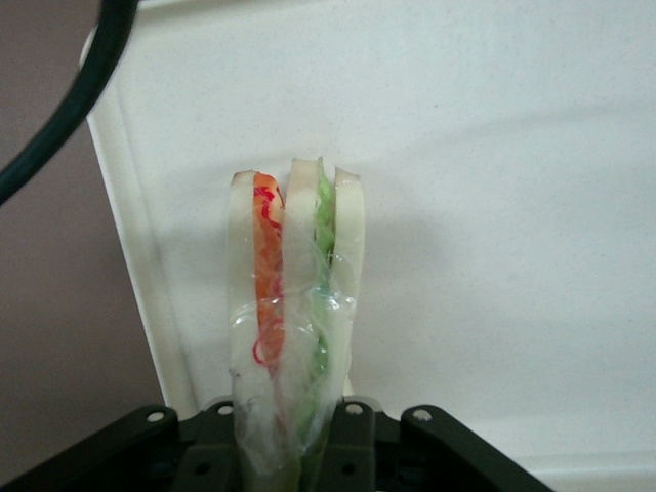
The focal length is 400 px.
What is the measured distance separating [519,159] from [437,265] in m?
0.06

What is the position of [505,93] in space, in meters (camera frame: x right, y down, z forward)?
(0.077, -0.069, 0.173)

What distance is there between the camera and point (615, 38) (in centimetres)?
16.5

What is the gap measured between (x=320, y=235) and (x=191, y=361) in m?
0.12

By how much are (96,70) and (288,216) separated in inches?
4.95

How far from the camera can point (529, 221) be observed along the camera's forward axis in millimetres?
185

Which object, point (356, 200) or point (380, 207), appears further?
point (380, 207)

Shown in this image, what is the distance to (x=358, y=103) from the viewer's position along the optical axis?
7.07 inches

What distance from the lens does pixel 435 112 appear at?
0.18 meters

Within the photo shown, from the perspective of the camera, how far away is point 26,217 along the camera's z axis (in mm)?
211

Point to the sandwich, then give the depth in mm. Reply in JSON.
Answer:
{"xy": [295, 308], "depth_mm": 129}

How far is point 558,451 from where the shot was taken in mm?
211

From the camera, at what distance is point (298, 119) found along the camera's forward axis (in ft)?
0.60

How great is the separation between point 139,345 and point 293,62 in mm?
172

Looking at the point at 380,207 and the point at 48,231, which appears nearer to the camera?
the point at 380,207

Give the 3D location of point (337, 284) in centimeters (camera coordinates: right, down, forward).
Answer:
(0.2, 1.1, 13.7)

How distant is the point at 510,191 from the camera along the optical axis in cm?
18.3

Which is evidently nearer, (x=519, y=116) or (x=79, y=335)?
(x=519, y=116)
